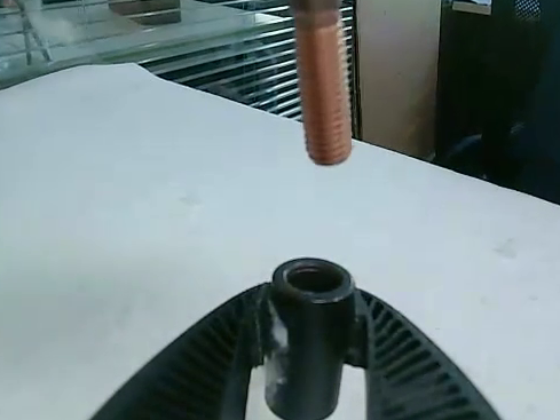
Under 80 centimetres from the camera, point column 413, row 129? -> no
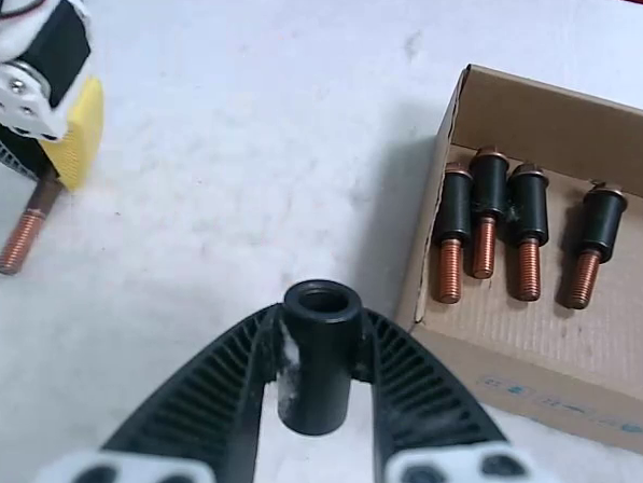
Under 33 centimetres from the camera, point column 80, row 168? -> yes
